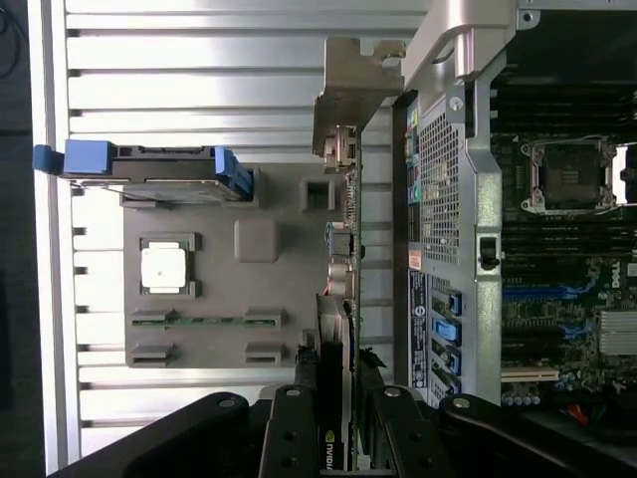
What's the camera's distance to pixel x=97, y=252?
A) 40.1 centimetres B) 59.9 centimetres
A) 40.1 centimetres
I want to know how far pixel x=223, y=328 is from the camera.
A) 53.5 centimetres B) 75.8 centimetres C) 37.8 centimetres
C) 37.8 centimetres
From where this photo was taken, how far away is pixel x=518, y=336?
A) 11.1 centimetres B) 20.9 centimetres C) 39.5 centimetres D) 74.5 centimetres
C) 39.5 centimetres
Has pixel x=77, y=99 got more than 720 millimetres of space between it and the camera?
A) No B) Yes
A) No
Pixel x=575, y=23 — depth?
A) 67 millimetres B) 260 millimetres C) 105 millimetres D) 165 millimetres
B) 260 millimetres
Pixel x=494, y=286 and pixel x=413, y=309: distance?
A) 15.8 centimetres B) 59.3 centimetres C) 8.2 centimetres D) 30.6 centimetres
A) 15.8 centimetres
